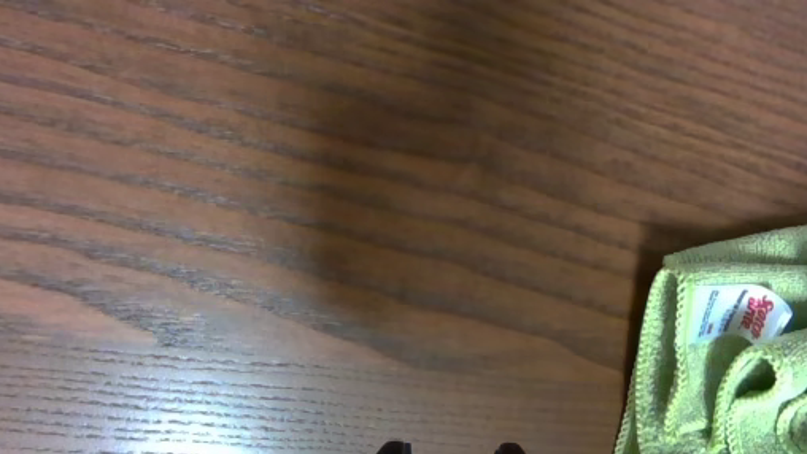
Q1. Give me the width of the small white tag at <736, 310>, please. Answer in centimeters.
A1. 1.7 centimeters.

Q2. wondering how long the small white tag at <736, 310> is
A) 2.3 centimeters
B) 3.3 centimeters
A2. B

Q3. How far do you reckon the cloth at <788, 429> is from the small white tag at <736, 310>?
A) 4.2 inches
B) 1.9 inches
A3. B

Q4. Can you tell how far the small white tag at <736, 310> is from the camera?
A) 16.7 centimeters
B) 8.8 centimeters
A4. A

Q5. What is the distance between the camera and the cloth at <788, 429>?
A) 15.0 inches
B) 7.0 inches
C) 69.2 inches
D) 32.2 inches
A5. B

